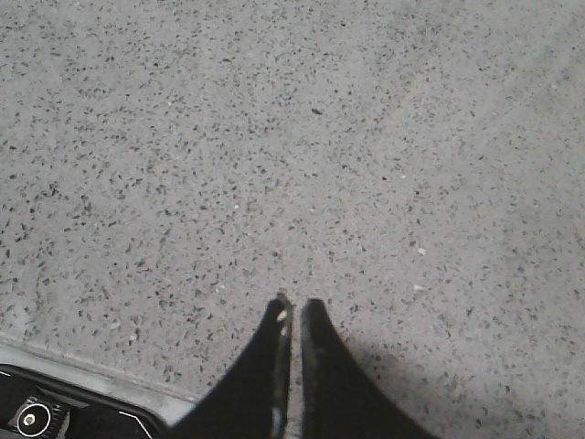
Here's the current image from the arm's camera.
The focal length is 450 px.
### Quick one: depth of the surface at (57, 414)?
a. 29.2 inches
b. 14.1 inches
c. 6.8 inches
c. 6.8 inches

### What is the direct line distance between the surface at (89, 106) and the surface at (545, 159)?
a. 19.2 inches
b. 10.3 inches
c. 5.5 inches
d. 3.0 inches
b. 10.3 inches

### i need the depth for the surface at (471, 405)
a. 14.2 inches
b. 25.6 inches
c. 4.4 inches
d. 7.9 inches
d. 7.9 inches

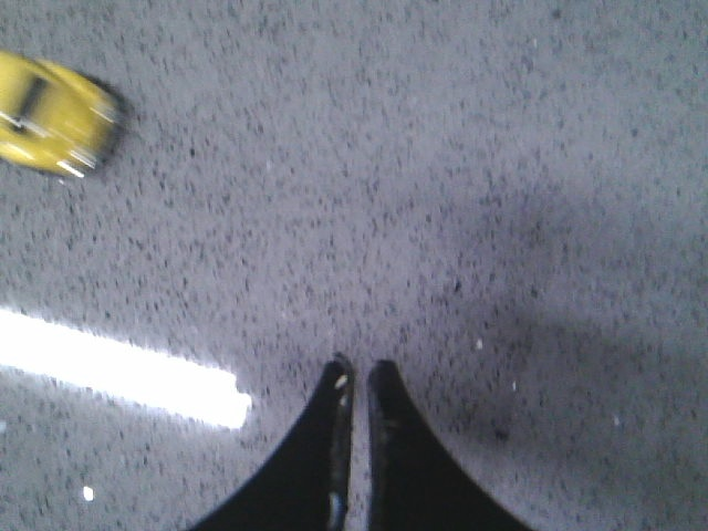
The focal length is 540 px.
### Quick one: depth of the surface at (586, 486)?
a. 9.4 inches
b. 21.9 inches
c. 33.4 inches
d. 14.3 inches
a. 9.4 inches

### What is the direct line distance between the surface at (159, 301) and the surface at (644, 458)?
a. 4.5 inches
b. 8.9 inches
b. 8.9 inches

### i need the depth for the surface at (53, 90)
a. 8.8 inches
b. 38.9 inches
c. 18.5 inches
a. 8.8 inches

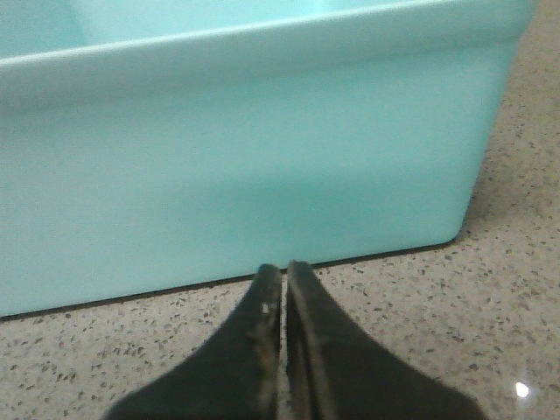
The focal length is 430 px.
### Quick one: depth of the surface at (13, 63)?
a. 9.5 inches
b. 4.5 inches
b. 4.5 inches

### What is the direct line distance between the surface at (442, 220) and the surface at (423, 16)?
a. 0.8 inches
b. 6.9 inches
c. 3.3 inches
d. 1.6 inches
c. 3.3 inches

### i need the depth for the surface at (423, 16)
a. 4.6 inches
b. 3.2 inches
a. 4.6 inches

